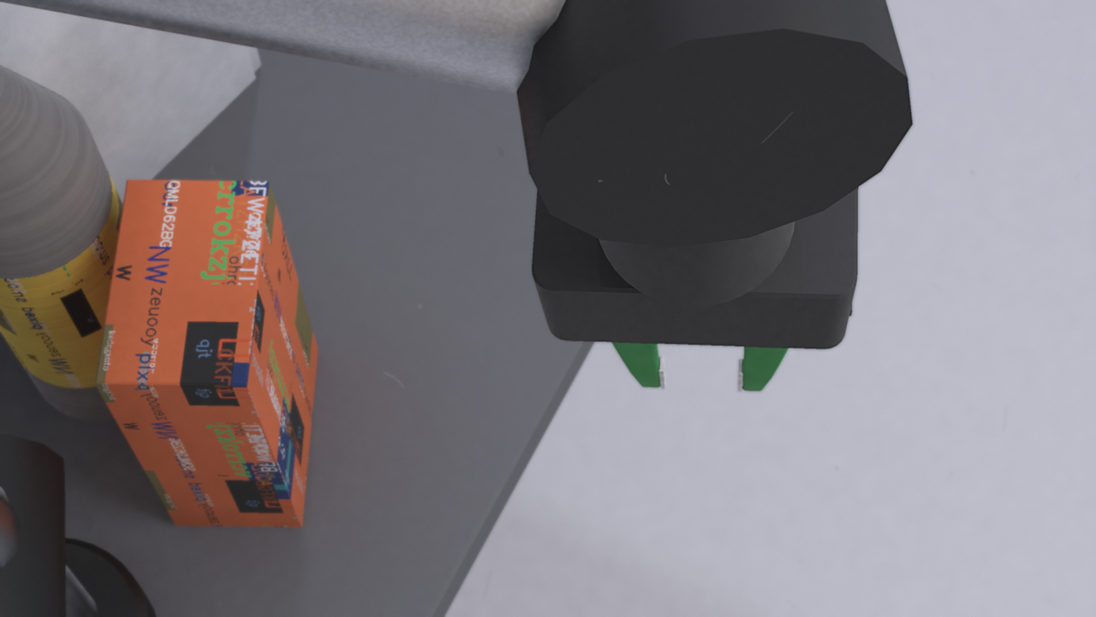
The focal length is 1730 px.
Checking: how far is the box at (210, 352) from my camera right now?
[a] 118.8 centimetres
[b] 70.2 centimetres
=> [b] 70.2 centimetres
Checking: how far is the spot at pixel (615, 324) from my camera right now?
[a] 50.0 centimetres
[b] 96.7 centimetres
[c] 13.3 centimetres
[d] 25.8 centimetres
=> [a] 50.0 centimetres
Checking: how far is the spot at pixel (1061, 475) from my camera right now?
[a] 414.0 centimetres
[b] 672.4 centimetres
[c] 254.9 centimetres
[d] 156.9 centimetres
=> [d] 156.9 centimetres
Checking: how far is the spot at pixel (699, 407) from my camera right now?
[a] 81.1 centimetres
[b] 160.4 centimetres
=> [b] 160.4 centimetres
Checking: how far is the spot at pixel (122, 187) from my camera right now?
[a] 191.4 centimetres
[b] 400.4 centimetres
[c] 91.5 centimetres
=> [c] 91.5 centimetres
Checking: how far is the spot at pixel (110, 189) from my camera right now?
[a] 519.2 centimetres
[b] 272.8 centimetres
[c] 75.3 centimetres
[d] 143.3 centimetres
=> [c] 75.3 centimetres
